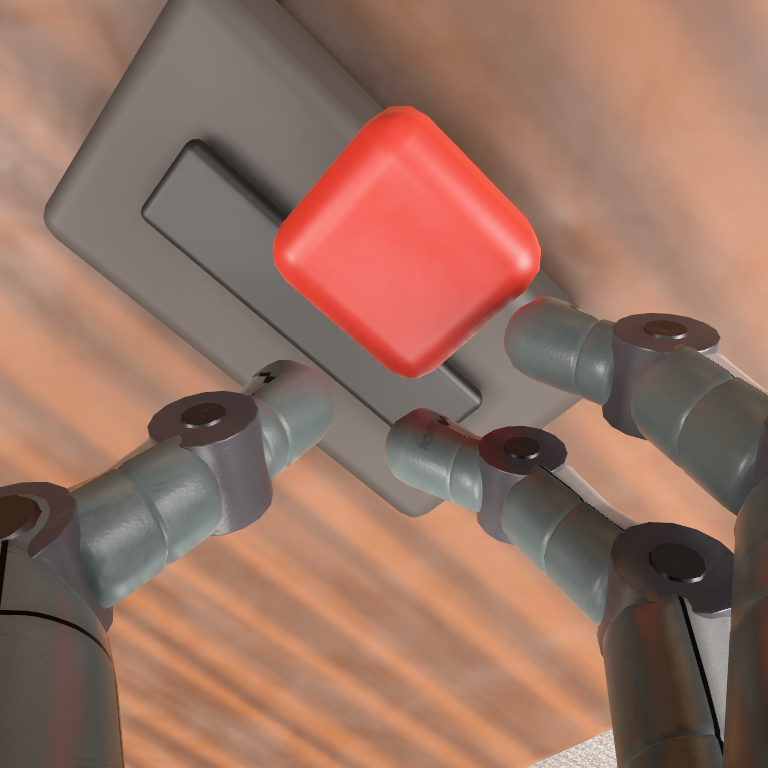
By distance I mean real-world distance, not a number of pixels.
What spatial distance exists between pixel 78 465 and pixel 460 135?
22.9 centimetres

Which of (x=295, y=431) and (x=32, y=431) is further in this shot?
(x=32, y=431)

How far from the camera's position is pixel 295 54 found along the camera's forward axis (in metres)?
0.159

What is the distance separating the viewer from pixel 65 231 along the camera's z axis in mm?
183

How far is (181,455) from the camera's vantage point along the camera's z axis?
0.096 m

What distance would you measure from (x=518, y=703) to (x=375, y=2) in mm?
341

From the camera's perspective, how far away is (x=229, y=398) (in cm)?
10.9

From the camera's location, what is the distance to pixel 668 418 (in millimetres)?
88

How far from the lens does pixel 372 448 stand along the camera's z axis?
0.681 ft

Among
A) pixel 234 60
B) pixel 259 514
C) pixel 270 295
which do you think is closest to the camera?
pixel 259 514

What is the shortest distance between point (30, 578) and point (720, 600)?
8.5 cm

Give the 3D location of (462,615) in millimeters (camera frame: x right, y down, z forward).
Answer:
(40, 118, 315)

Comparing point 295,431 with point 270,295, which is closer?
point 295,431

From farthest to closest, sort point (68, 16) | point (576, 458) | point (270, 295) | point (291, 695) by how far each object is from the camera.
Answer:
point (291, 695)
point (576, 458)
point (68, 16)
point (270, 295)

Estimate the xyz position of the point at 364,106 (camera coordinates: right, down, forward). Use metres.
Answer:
(-0.006, -0.079, 0.178)

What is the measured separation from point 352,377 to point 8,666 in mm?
132

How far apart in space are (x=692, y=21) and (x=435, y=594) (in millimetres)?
256

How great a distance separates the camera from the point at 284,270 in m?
0.125

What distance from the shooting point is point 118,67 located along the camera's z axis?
0.682ft

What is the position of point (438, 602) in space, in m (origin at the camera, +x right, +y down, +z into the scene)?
(0.027, 0.110, 0.313)

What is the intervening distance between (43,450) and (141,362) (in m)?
0.077

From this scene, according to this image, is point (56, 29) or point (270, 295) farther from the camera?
point (56, 29)

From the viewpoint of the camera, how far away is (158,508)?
9.0cm
